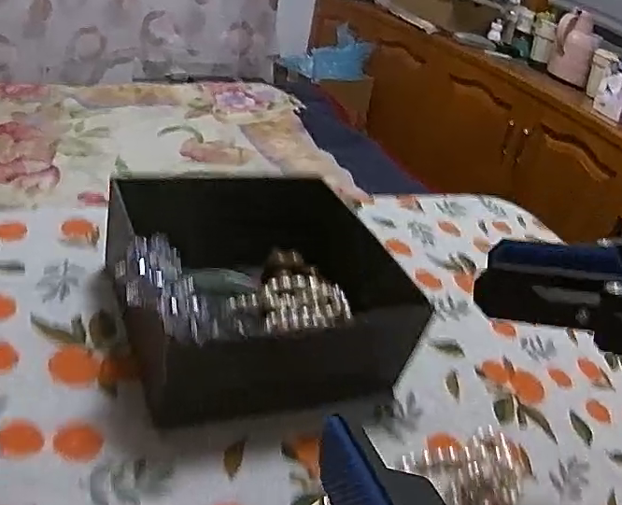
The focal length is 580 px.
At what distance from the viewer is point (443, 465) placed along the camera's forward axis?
0.856ft

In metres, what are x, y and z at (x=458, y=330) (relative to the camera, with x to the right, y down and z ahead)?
(0.095, 0.048, 0.358)

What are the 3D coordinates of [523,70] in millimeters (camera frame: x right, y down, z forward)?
(699, -562, 1677)

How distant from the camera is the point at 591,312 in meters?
0.169

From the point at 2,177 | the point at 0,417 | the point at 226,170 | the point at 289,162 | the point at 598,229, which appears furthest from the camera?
the point at 598,229

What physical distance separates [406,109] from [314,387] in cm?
181.4

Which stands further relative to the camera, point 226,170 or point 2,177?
point 226,170

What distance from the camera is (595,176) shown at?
138.1 centimetres

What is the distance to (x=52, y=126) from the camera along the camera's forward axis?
1108 mm

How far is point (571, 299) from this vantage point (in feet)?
0.571

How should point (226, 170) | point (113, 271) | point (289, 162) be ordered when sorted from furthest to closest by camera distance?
point (289, 162) > point (226, 170) > point (113, 271)

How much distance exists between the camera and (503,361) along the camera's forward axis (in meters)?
0.343

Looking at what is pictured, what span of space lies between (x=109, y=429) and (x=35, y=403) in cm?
3.5

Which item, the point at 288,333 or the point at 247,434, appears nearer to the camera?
the point at 288,333

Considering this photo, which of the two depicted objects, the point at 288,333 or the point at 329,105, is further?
the point at 329,105

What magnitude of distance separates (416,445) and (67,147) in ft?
3.256

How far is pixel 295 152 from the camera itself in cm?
125.2

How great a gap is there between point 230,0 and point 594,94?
1.375 metres

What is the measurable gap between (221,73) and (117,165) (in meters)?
1.308

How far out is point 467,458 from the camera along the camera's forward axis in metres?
0.267

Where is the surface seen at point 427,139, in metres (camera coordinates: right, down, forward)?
(0.401, -0.372, 1.882)

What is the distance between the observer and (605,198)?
4.468 ft

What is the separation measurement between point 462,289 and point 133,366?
0.792 ft
